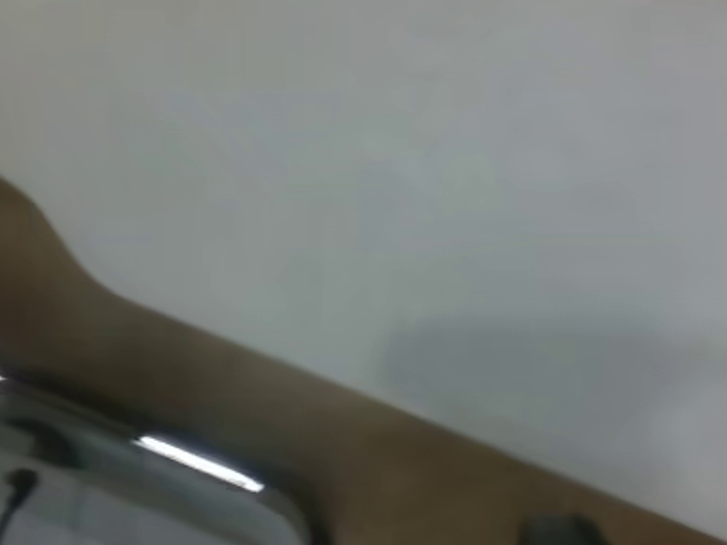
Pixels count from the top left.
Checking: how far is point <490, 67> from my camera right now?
The camera is 41.9 centimetres from point <490, 67>.
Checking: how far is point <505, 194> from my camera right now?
The camera is 41.8 centimetres from point <505, 194>.
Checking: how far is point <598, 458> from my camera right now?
The camera is 41.5 centimetres from point <598, 458>.
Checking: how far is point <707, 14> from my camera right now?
The camera is 42.0 centimetres from point <707, 14>.
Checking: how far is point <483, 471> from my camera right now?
The camera is 106.8 centimetres from point <483, 471>.
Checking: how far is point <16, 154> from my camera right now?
The camera is 41.9 centimetres from point <16, 154>.
